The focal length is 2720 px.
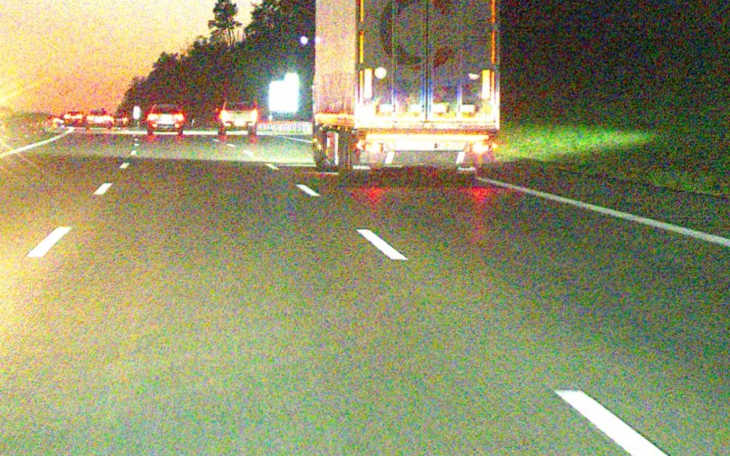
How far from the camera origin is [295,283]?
898 inches

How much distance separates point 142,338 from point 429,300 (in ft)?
12.7

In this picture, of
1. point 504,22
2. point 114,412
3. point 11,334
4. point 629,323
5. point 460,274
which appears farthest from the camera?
point 504,22

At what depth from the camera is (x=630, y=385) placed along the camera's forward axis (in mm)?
15003

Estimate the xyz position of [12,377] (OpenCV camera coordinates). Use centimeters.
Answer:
(-195, 82, 1503)

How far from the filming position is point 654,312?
20324mm

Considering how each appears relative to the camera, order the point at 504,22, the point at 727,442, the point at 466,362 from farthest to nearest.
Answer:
the point at 504,22 → the point at 466,362 → the point at 727,442

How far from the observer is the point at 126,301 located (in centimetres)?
2044

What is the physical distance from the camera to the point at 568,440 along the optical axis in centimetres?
1253

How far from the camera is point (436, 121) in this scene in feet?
158

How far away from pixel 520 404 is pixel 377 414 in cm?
91

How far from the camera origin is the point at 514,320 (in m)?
19.4

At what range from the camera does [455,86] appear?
48.1m

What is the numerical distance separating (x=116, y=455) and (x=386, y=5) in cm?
3610

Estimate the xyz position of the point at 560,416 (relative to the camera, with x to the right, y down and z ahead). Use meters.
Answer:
(0.95, 0.92, 13.41)

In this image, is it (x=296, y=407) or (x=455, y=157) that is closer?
(x=296, y=407)

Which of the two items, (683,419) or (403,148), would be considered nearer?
(683,419)

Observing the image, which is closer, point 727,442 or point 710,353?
point 727,442

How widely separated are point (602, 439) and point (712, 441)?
504 millimetres

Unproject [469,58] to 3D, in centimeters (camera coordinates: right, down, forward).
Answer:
(184, -298, 4805)

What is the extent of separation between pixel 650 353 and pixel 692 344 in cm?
89

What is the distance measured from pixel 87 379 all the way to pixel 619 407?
3.00 m

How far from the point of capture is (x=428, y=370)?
15721 millimetres
